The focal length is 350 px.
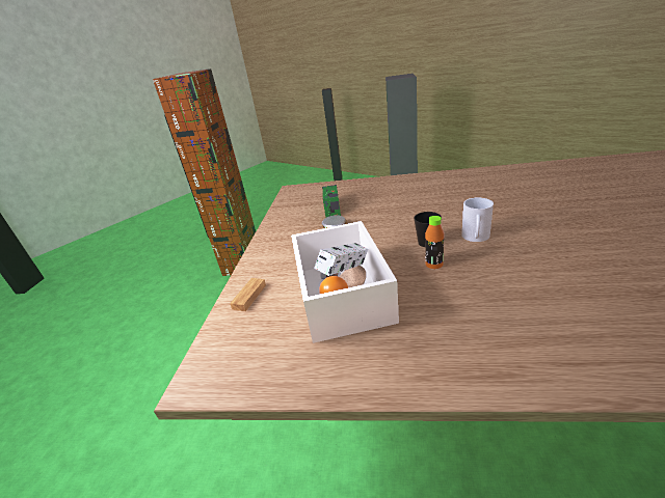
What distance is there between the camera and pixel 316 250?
1.008 meters

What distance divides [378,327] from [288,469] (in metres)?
0.905

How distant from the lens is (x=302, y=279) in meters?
0.792

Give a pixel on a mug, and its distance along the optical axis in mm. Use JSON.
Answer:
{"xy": [477, 219], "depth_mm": 989}

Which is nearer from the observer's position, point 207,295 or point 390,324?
point 390,324

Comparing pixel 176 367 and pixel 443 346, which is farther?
pixel 176 367

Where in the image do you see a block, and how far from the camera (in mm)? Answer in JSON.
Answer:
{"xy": [247, 295], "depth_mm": 935}

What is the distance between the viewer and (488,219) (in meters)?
1.018

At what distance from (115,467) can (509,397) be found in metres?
1.586

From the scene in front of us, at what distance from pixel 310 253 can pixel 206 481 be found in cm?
102.9

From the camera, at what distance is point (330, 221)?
3.989ft

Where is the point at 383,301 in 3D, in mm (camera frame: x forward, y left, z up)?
(765, -111, -113)

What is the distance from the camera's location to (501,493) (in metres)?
1.192

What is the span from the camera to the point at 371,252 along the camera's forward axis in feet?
2.930

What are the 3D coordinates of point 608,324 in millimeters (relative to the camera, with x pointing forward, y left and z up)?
(724, -563, -154)

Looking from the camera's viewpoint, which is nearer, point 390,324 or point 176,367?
point 390,324

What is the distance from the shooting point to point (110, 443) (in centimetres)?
154.4

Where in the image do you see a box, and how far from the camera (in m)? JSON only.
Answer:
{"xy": [330, 200], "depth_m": 1.291}

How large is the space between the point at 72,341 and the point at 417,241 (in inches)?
87.58

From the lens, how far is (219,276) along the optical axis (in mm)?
2590
